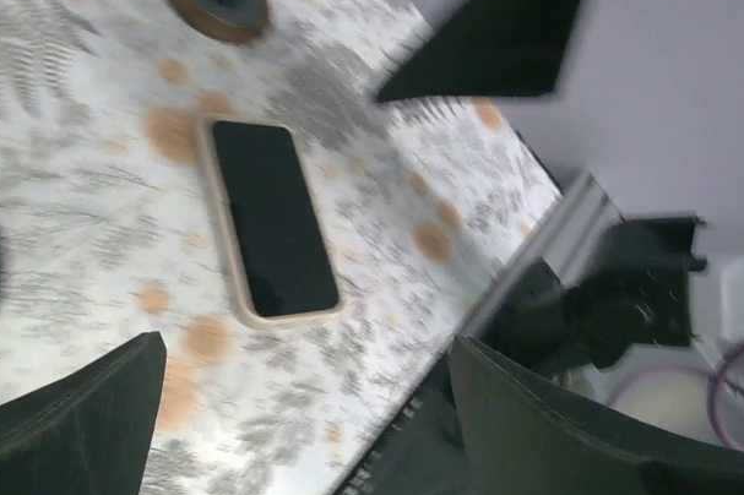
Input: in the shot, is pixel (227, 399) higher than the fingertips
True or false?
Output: False.
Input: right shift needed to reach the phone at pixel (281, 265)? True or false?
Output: False
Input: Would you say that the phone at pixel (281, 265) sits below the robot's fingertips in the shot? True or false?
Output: False.
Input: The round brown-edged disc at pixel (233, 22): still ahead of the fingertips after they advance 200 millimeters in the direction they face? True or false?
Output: True
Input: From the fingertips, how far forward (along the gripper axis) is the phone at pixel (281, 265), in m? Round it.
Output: About 0.14 meters along the axis.
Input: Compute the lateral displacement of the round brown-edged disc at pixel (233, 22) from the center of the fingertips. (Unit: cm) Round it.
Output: From here, 6 centimeters left.
